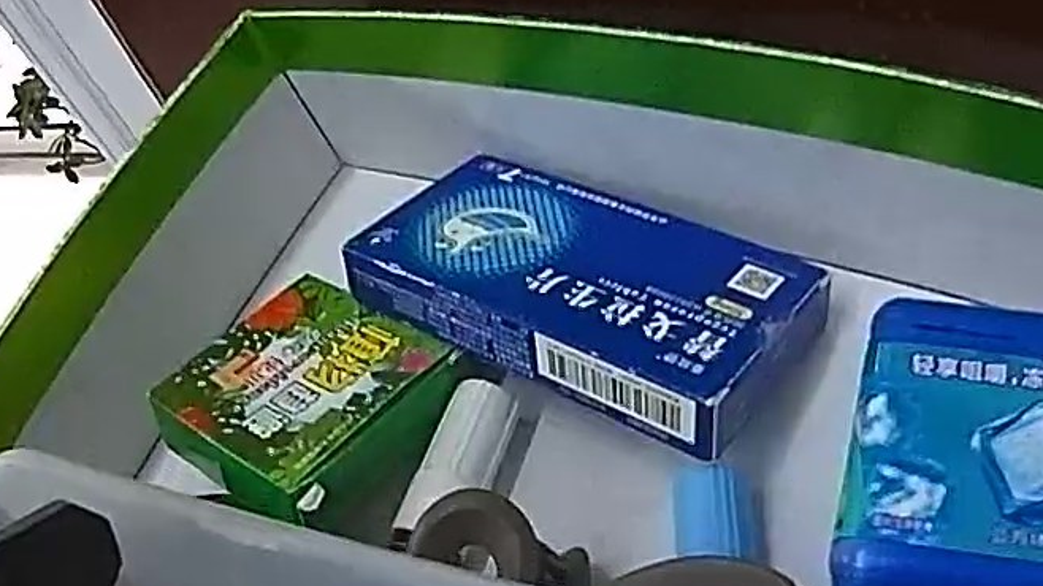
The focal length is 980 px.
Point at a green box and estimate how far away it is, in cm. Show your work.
Location: (314, 399)
Edges: (217, 479), (412, 326)
Apparent size = sqrt((412 - 217)^2 + (479 - 326)^2) = 248 px
Real size: about 6.0 cm
Distance from the camera = focal length * real size / apparent size = 980 * 6.0 / 248 = 23.7 cm
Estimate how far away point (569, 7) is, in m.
0.24
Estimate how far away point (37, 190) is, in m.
1.57
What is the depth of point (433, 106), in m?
0.26
